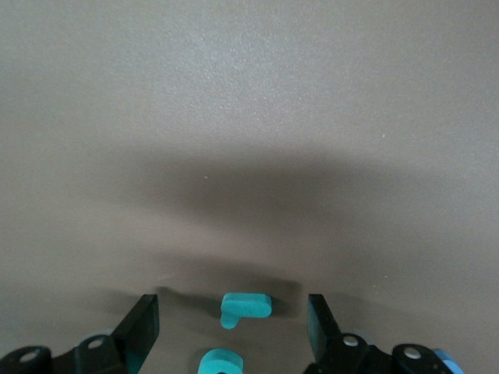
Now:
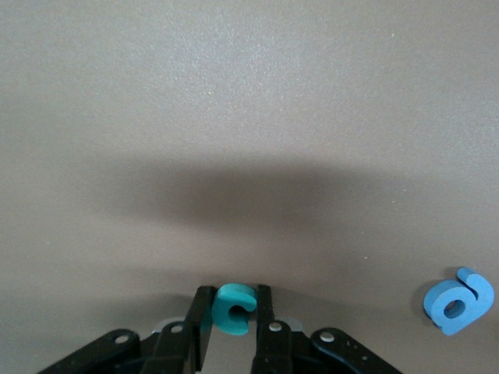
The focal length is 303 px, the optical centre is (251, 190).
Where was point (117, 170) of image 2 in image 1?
[117, 240]
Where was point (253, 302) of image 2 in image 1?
[236, 368]
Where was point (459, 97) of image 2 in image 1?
[443, 196]
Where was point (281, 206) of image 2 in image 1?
[268, 283]
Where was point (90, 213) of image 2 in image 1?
[90, 275]
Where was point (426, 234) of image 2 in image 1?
[404, 316]
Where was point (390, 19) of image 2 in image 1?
[381, 122]
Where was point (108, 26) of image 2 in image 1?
[116, 113]
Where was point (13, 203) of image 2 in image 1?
[20, 262]
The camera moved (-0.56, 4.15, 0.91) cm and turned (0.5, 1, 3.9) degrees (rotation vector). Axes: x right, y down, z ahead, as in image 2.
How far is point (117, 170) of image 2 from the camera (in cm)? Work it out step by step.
Match in image 1: (117, 240)
Lens distortion: small
With the camera's turn undone = (117, 240) rotated by (-0.5, -1, -3.9) degrees = (114, 252)
Disparity in y = 252 - 170 = 82 px
Pixels from centre = 252 - 190 = 62 px
Depth = (focal length * move down - pixels from centre * move ahead) / disparity = (303 * 4.15 - 62 * 0.91) / 82 = (1257.45 - 56.42) / 82 = 1201.03 / 82 = 14.6 cm
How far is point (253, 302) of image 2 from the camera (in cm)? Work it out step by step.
Match in image 1: (236, 368)
Lens distortion: small
With the camera's turn undone = (236, 368) rotated by (-0.5, -1, -3.9) degrees = (243, 372)
Disparity in y = 372 - 302 = 70 px
Pixels from centre = 372 - 190 = 182 px
Depth = (focal length * move down - pixels from centre * move ahead) / disparity = (303 * 4.15 - 182 * 0.91) / 70 = (1257.45 - 165.62) / 70 = 1091.83 / 70 = 15.6 cm
